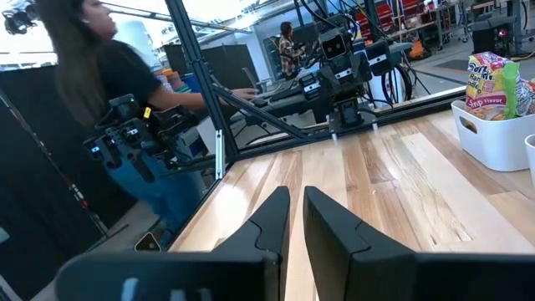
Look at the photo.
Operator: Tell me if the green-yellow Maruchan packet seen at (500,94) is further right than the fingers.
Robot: Yep.
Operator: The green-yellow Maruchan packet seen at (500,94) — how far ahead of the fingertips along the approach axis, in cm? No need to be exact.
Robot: About 27 cm.
